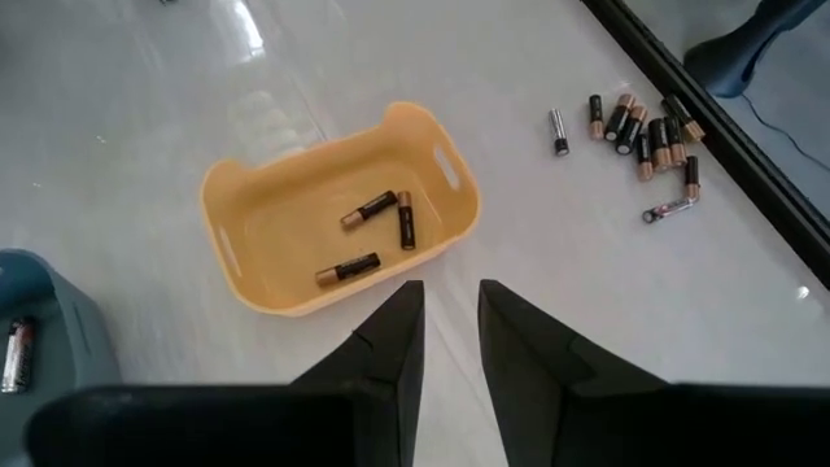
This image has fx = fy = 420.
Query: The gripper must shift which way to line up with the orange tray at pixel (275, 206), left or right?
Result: left
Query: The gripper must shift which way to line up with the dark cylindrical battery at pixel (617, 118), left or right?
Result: right
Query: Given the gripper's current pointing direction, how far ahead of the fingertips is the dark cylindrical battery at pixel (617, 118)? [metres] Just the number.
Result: 0.281
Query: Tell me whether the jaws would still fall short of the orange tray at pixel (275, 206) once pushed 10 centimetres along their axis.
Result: yes
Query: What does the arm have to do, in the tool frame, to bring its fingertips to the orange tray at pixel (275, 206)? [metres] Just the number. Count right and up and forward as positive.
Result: [-0.108, -0.031, 0.188]
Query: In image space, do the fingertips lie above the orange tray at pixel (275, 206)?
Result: no
